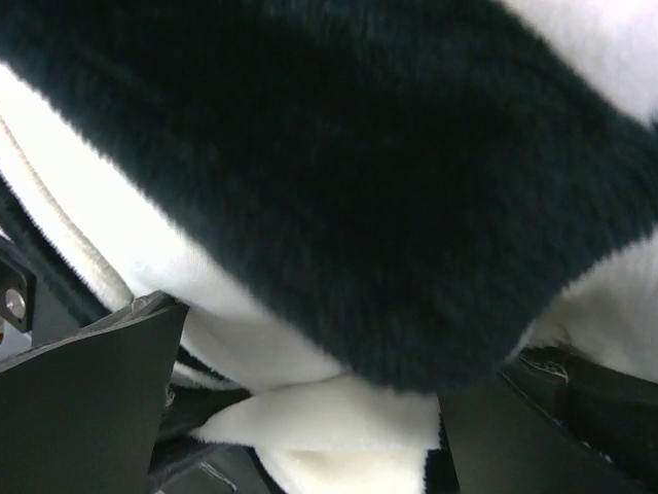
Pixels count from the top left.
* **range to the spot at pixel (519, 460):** 8.6 centimetres.
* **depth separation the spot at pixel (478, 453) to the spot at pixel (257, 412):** 5.0 centimetres.
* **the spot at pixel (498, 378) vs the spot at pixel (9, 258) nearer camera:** The spot at pixel (498, 378).
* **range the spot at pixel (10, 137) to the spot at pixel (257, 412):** 11.5 centimetres.
